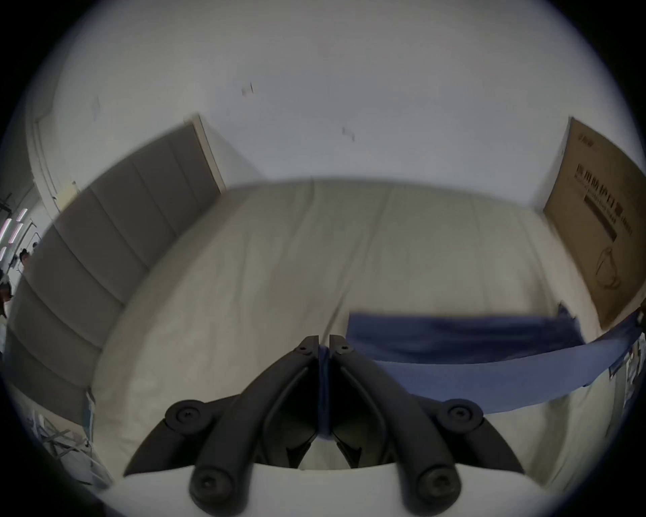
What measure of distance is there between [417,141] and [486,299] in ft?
1.696

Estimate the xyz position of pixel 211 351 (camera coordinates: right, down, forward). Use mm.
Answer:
(-195, 161, 273)

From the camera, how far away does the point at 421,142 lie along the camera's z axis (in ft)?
1.639

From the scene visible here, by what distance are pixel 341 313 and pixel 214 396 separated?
25.3 centimetres

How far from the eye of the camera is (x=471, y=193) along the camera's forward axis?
21.58 inches

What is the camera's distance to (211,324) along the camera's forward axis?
1.020ft

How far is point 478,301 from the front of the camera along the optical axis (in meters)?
0.278

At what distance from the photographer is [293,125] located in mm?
555

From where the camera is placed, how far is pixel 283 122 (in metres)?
0.551

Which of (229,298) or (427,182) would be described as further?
(427,182)

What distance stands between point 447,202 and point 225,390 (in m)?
0.724

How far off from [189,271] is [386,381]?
0.518 meters

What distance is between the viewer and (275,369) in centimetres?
7.5

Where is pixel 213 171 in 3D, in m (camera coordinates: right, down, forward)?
(-0.486, -0.390, 0.699)

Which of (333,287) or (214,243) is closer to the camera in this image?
(333,287)

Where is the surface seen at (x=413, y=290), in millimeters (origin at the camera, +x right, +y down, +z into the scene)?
(163, 56, 319)

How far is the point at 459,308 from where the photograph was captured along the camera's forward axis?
0.278 m

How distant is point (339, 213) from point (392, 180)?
0.293 metres

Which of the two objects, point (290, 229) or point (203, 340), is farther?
point (290, 229)

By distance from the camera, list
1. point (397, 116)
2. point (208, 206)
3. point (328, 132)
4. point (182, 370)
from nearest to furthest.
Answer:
point (182, 370) → point (397, 116) → point (328, 132) → point (208, 206)

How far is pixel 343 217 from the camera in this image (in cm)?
49.2

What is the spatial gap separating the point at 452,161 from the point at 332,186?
443 mm

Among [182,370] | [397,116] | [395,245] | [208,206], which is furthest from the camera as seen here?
[208,206]
